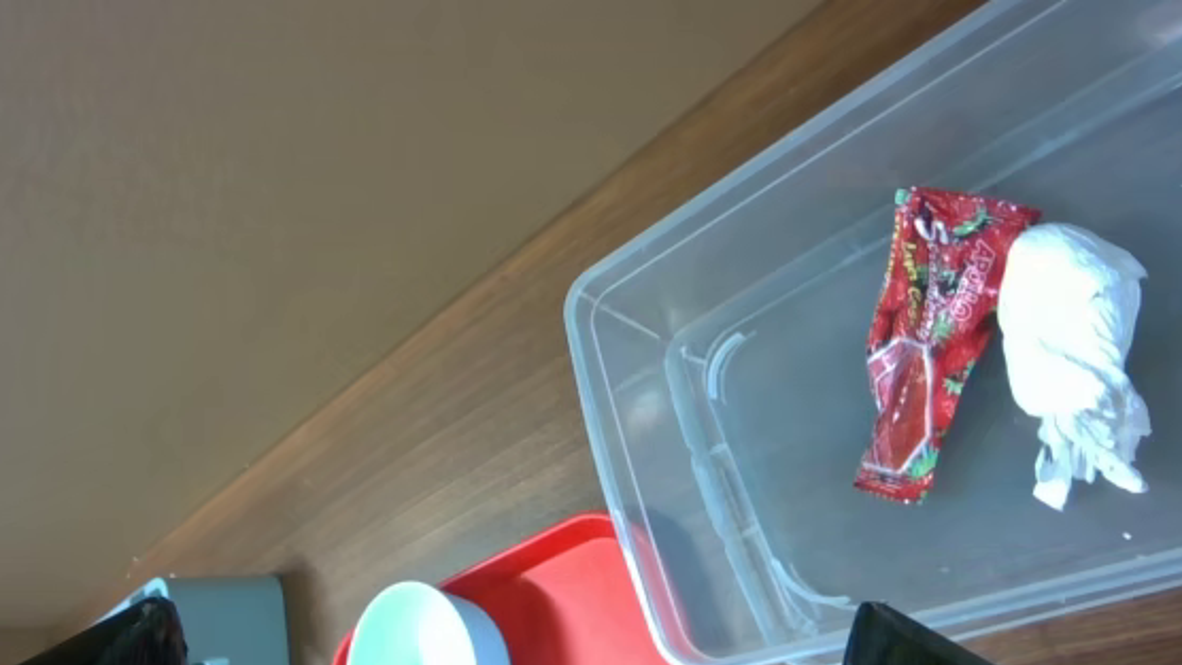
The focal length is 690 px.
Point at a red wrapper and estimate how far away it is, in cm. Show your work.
Pixel: (957, 230)
Edges: (906, 500), (970, 196)
Size in pixels = √((970 − 906)² + (500 − 196)²) = 311 px
Real size ≈ 13.4 cm
Distance = focal length × real size / size in pixels = 690 × 13.4 / 311 = 29.7 cm
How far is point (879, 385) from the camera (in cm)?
30.4
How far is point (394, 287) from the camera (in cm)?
51.9
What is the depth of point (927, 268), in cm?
29.8
